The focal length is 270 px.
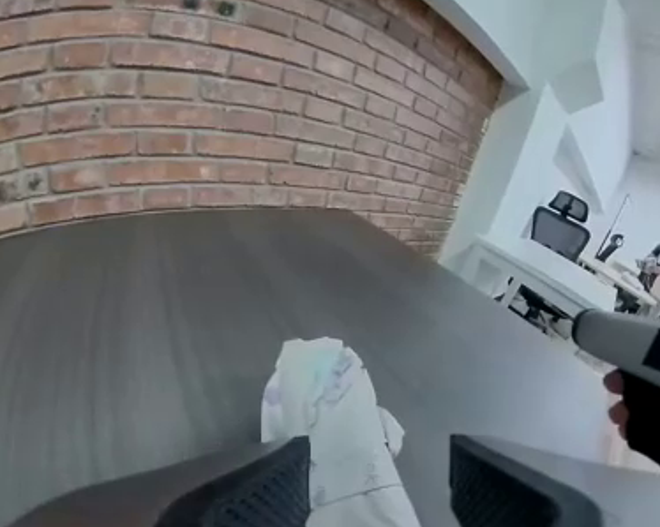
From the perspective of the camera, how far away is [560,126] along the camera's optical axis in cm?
100.9

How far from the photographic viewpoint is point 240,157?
0.65m

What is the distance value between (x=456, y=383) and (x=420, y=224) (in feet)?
3.14

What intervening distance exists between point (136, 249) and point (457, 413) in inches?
20.92

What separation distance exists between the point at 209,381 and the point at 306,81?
69.5 centimetres

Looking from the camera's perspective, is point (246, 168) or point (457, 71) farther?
point (457, 71)

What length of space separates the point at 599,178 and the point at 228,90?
372.0 cm

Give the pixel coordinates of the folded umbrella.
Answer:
[345, 520]

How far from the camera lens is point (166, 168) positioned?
0.57 metres

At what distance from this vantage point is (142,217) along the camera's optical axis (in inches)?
21.57

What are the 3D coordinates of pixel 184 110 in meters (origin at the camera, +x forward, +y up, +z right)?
(0.532, 0.333, -0.318)

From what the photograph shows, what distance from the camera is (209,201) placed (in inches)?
25.61

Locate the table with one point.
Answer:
(82, 318)

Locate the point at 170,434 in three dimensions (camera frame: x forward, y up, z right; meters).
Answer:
(0.172, -0.126, -0.131)

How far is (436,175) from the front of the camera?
103.2cm

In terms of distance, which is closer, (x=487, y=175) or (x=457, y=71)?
(x=457, y=71)

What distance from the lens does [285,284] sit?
1.301ft

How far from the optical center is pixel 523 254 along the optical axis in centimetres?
94.2
